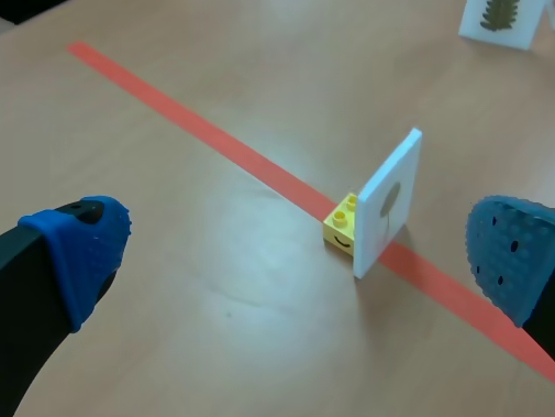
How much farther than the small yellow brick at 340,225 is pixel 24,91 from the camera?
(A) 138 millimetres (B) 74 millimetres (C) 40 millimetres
(A)
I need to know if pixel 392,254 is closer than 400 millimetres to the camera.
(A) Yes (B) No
(A)
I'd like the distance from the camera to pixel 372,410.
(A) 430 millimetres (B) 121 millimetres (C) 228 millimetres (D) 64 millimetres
(C)
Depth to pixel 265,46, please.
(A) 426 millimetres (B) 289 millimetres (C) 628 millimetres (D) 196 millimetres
(A)
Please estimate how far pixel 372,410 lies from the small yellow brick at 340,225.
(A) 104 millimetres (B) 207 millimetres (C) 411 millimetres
(A)
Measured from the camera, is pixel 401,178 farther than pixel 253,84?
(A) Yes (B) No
(B)
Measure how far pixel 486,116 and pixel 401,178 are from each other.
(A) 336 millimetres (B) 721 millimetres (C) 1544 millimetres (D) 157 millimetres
(D)
